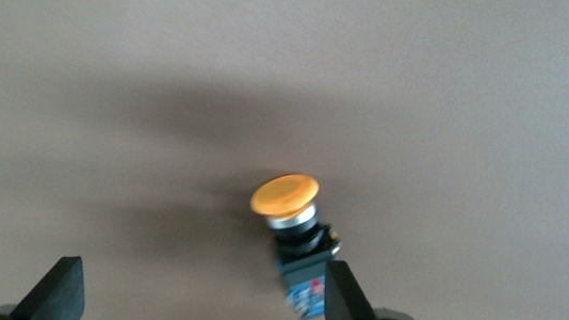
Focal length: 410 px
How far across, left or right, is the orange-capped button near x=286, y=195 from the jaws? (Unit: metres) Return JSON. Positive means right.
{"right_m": 0.040}
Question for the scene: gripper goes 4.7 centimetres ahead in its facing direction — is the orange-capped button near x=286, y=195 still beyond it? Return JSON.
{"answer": true}
